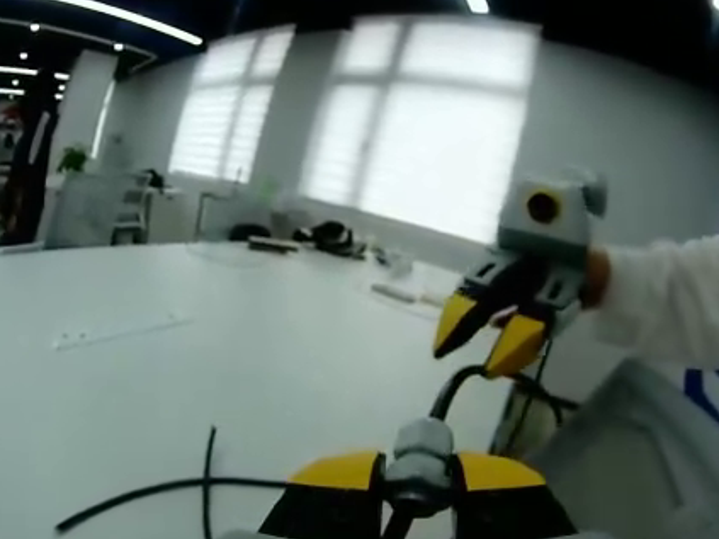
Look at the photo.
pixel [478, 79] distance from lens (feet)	7
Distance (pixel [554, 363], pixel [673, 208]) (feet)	5
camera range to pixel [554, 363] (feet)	7
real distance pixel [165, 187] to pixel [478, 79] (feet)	10
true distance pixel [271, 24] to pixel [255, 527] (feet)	13
